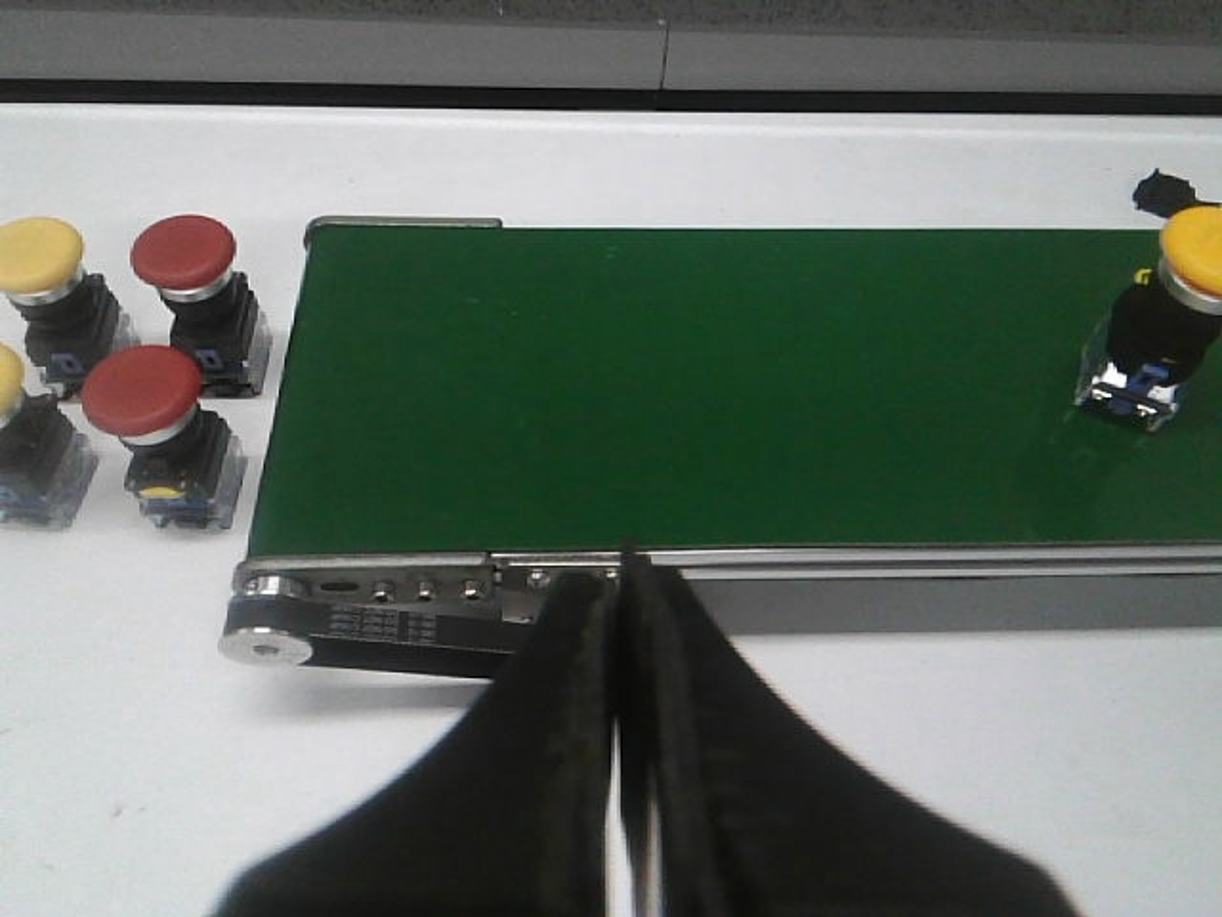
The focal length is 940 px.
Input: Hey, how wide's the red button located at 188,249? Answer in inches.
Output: 1.5 inches or so.
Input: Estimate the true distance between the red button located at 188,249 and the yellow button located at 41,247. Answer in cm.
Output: Around 5.6 centimeters.
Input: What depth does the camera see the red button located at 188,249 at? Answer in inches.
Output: The red button located at 188,249 sits about 14.6 inches away.
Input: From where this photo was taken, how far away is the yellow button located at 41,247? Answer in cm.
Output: Around 36.8 centimeters.
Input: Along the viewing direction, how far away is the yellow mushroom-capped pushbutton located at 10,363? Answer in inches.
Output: Looks like 13.2 inches.
